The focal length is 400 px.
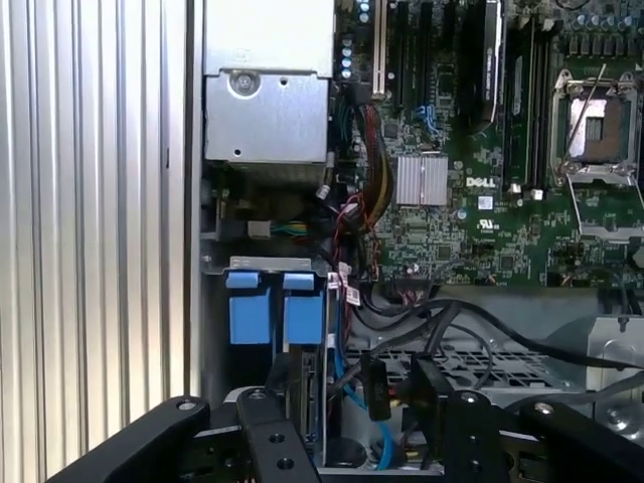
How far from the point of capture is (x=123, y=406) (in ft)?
1.210

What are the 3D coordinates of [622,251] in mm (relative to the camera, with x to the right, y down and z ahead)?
(274, 4, 358)

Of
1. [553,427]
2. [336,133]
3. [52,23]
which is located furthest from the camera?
[52,23]

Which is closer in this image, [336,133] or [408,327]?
[336,133]

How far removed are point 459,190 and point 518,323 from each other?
0.456 feet

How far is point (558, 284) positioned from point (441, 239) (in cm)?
11.6

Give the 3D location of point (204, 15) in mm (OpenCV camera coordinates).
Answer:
(-58, -115, 197)

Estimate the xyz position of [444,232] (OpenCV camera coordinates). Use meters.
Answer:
(0.109, -0.012, 0.355)

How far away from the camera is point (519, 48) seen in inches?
13.06

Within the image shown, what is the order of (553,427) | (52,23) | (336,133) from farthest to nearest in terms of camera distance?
1. (52,23)
2. (336,133)
3. (553,427)

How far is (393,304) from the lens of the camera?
36.0 centimetres

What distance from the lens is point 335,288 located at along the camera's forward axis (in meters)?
0.295

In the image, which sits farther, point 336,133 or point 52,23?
point 52,23

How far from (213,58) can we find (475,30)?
0.207 metres

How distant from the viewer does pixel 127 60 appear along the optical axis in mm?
357

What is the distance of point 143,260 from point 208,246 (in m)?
0.181

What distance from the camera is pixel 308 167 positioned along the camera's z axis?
0.219 m

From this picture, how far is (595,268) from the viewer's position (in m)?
0.358

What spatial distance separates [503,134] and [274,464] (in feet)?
1.137

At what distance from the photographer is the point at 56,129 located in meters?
0.355

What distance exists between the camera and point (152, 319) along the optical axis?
0.368 meters

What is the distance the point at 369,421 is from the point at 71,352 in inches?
10.90
